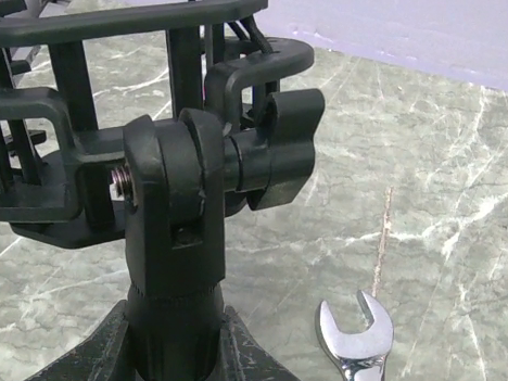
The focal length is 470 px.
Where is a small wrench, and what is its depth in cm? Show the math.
Position in the image: (357, 351)
Opposite edges: (332, 360), (392, 344)
Size in the image = sqrt((392 - 332)**2 + (360 - 344)**2) = 62 px
True size ~ 3.6 cm
Depth = focal length * true size / size in the image = 470 * 3.6 / 62 = 27.3 cm
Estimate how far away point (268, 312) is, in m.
0.278
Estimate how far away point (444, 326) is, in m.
0.279
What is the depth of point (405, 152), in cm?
33.4
